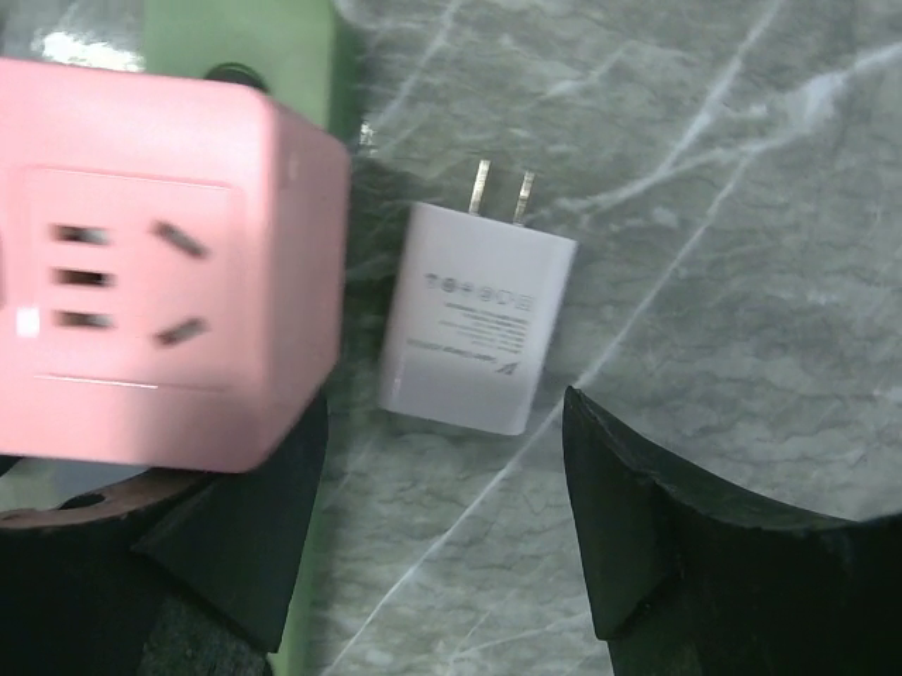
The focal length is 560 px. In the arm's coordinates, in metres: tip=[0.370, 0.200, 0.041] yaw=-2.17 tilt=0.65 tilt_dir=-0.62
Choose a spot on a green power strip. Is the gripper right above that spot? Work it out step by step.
Green power strip: pixel (292, 42)
Where the gripper would land: (442, 396)
Gap right in the picture ≈ -0.035 m
Gap up in the picture ≈ 0.090 m
Picture right, in the arm's axes = (cos(yaw), sin(yaw)) = (cos(-2.17), sin(-2.17)) = (-0.564, -0.826)
Picture up, in the arm's axes = (-sin(yaw), cos(yaw)) = (0.826, -0.564)
Move = gap right × picture right + gap up × picture up = -0.035 × (-0.564, -0.826) + 0.090 × (0.826, -0.564) = (0.094, -0.022) m
New position = tip + move = (0.370, 0.200) + (0.094, -0.022) = (0.464, 0.178) m
Distance to move = √(0.094² + (-0.022)²) = 0.097 m
Lined up (within 0.02 m)? 0.097 ≥ 0.02, so no
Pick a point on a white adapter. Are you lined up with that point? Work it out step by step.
White adapter: pixel (481, 288)
Where the gripper would land: (442, 396)
Gap right in the picture ≈ 0.011 m
Gap up in the picture ≈ 0.030 m
Picture right, in the arm's axes = (cos(yaw), sin(yaw)) = (cos(-2.17), sin(-2.17)) = (-0.564, -0.826)
Picture up, in the arm's axes = (-sin(yaw), cos(yaw)) = (0.826, -0.564)
Move = gap right × picture right + gap up × picture up = 0.011 × (-0.564, -0.826) + 0.030 × (0.826, -0.564) = (0.019, -0.026) m
New position = tip + move = (0.370, 0.200) + (0.019, -0.026) = (0.389, 0.174) m
Distance to move = √(0.019² + (-0.026)²) = 0.032 m
Lined up (within 0.02 m)? 0.032 ≥ 0.02, so no
